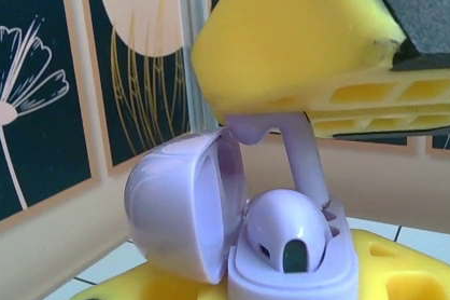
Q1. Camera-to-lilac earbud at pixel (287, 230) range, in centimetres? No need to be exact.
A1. Around 7 centimetres

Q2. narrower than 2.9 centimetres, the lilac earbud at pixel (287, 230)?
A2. Yes

